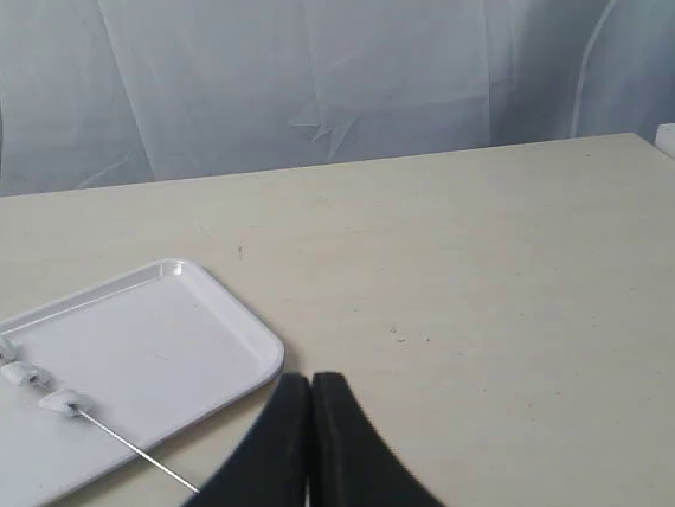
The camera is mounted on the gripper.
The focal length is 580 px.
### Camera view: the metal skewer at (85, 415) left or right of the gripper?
Left

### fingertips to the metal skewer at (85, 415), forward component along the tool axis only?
21.2 cm

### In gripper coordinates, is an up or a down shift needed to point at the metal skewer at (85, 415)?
Down

